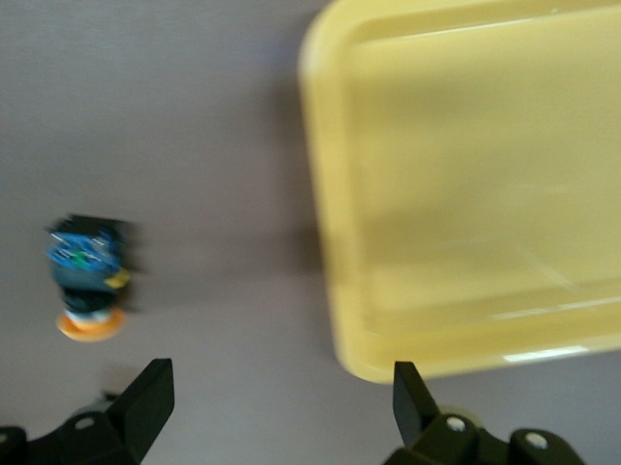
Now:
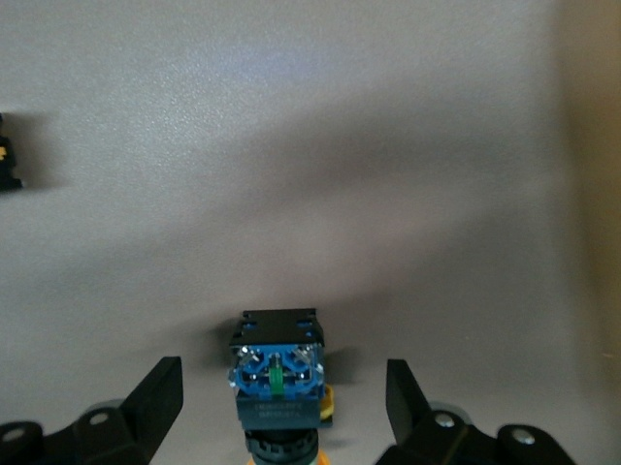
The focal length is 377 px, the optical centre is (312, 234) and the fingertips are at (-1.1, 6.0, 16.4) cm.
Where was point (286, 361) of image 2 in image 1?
[88, 249]
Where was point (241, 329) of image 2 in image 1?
[62, 225]
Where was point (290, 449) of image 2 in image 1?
[89, 302]
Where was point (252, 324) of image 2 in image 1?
[71, 223]
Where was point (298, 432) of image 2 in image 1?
[95, 293]
